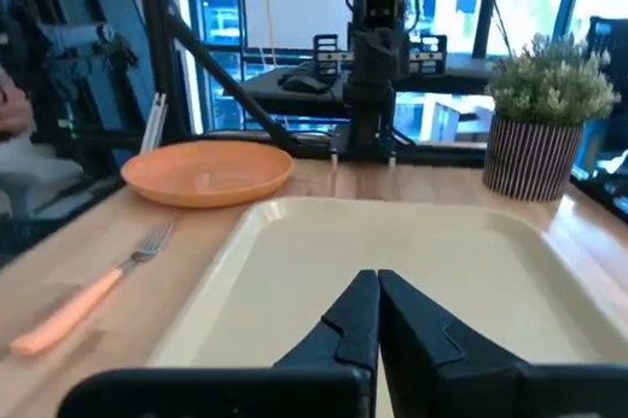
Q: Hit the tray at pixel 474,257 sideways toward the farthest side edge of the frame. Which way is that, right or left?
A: Left.
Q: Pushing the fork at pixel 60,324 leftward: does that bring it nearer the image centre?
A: No.
